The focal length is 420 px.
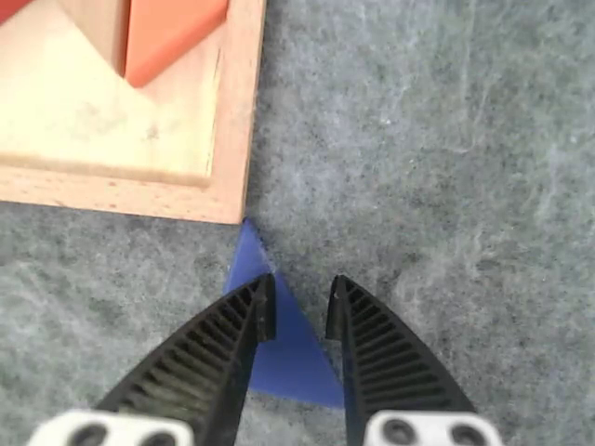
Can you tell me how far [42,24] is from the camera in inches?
5.01

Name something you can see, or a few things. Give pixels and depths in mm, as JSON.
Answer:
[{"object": "flat blue triangle", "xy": [289, 358], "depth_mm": 129}]

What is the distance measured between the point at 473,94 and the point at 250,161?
7.5cm

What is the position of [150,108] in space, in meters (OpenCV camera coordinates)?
(-0.043, -0.033, 0.128)

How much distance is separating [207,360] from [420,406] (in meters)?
0.04

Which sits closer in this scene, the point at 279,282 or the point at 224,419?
the point at 224,419

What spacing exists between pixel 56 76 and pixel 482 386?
0.17 m

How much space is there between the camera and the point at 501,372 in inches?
5.60

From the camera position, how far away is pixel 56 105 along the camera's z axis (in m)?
0.13

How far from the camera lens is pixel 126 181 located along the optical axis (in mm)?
123

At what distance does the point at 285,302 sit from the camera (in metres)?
0.13

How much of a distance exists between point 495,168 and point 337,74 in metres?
0.06

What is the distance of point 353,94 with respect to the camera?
135 mm

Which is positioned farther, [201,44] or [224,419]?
[201,44]

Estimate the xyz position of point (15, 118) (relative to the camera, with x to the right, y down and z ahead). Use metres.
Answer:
(-0.084, -0.030, 0.127)

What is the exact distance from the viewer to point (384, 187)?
13.7 cm

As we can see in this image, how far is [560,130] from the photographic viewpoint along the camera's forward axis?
13.9 cm
